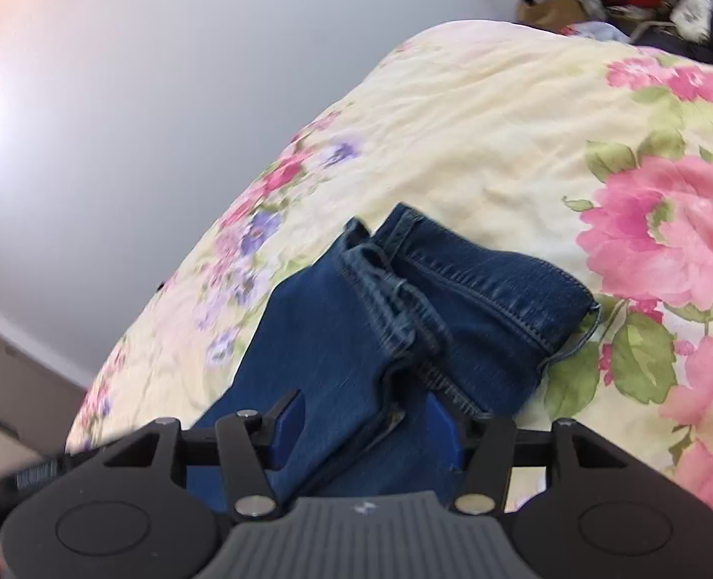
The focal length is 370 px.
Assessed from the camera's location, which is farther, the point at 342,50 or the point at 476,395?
the point at 342,50

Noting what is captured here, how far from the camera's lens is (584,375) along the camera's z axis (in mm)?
179

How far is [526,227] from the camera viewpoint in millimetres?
264

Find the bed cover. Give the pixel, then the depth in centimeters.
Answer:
[521, 123], 31.2 centimeters

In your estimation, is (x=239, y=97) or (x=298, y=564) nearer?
(x=298, y=564)

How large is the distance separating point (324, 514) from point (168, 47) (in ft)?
6.50

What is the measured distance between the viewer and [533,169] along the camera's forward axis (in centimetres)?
28.4

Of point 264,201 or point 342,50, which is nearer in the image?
point 264,201

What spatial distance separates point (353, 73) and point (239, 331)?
159.4cm

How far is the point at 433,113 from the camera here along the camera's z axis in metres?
0.44

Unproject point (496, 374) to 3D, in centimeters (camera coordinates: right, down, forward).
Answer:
(7.5, 4.5, 18.9)

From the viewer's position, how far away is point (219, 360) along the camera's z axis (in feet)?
1.51

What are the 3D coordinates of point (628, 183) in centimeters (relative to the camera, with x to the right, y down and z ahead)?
(20.0, -8.2, 21.7)

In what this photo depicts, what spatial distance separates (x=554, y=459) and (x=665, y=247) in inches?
7.85

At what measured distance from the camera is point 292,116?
5.580ft

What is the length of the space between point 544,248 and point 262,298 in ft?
1.11

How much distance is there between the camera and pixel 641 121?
208mm

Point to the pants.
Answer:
(371, 332)

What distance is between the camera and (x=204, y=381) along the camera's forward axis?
0.47m
